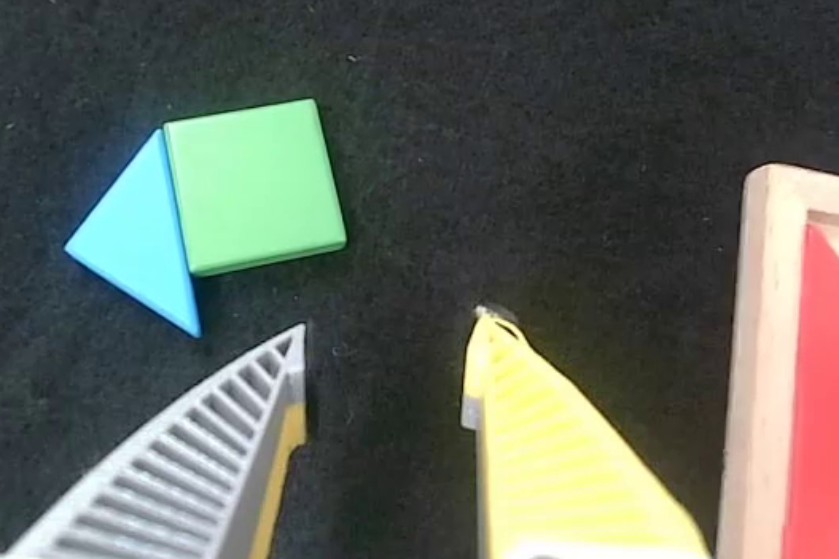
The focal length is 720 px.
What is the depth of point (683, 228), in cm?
17.8
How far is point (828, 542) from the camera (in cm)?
16.1
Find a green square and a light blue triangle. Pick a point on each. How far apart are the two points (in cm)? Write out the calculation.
Green square: at (253, 187), depth: about 16.1 cm
Light blue triangle: at (137, 247), depth: about 15.6 cm
Difference in the image plane: about 2.8 cm
Depth difference = 16.1 - 15.6 = 0.5 cm
Distance = sqrt(difference in the image plane^2 + depth difference^2) = sqrt(2.8^2 + 0.5^2) = 2.8 cm
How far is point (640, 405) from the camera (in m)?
0.169
